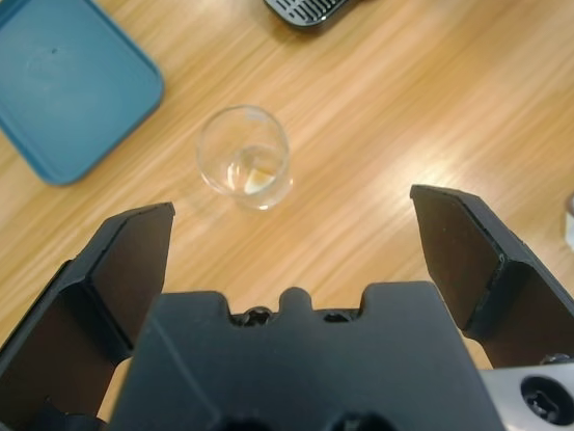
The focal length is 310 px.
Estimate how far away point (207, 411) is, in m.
0.041
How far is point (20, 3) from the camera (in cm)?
34.3
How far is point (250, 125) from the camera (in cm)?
31.8
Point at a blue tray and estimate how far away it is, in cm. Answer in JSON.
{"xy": [51, 68], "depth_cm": 33.5}
